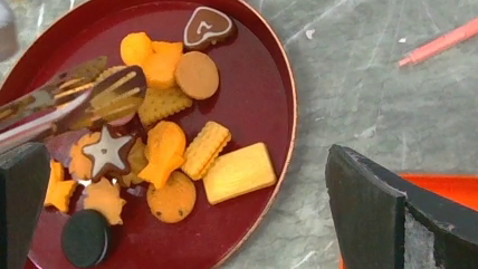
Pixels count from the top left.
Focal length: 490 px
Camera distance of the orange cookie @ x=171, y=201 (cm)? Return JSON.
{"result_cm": 38.6}

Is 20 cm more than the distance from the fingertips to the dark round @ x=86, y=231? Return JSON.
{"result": false}

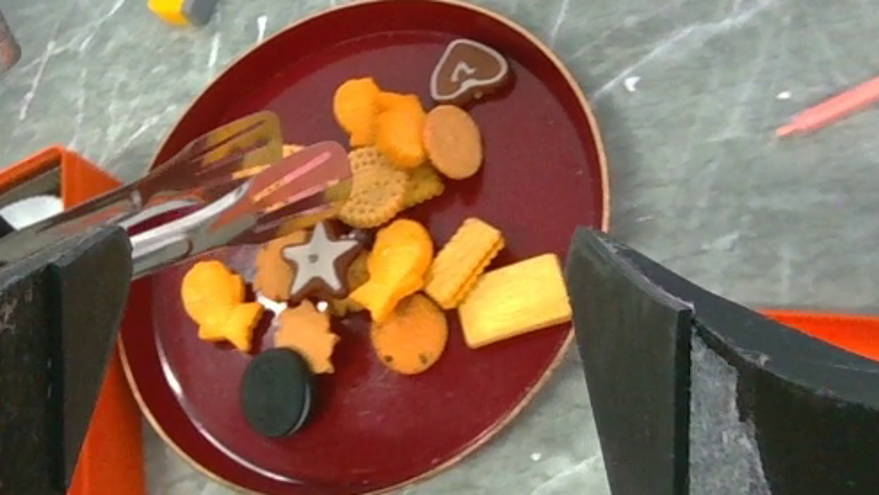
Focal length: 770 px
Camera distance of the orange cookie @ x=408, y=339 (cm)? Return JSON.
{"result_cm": 39.7}

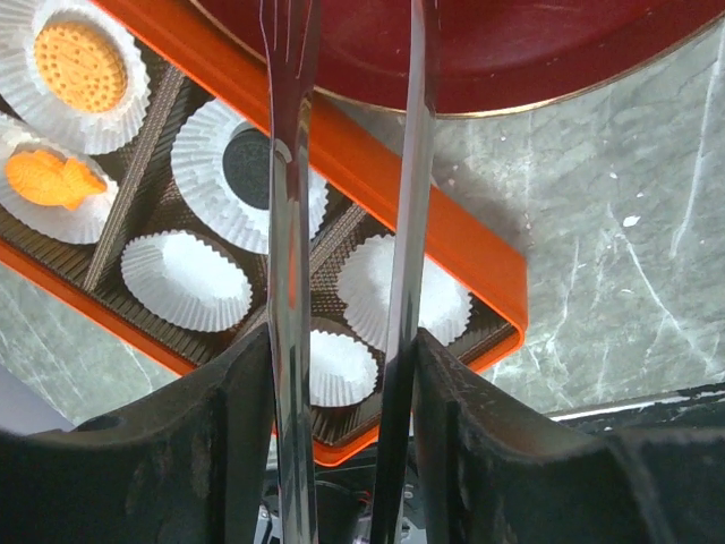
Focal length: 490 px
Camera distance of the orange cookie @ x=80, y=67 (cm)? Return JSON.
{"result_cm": 26.4}

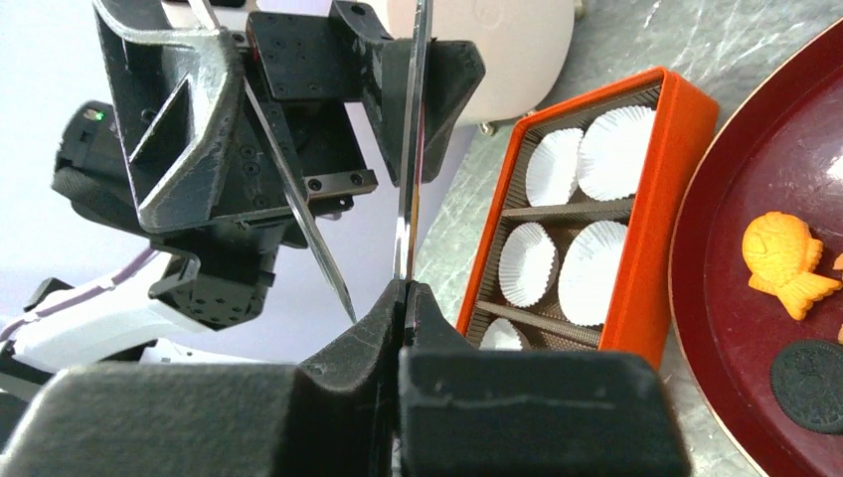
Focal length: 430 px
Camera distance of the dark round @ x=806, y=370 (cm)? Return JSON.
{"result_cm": 21.8}

